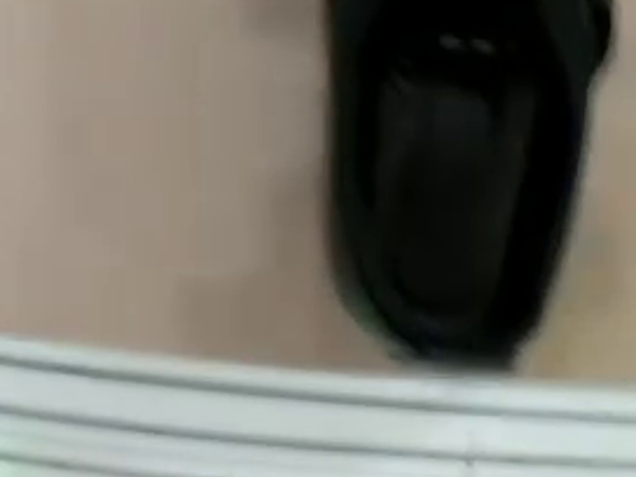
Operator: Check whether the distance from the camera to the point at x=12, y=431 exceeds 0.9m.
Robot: No.
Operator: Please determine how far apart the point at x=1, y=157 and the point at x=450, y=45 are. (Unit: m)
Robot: 0.174
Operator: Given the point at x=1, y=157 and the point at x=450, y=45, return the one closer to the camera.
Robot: point at x=450, y=45
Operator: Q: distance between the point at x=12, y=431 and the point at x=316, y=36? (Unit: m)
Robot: 0.317
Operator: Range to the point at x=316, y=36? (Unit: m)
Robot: 0.288
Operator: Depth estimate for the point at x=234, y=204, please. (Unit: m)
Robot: 0.302
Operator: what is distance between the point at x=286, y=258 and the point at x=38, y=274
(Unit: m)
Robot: 0.094
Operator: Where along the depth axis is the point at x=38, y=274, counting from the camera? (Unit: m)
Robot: 0.308
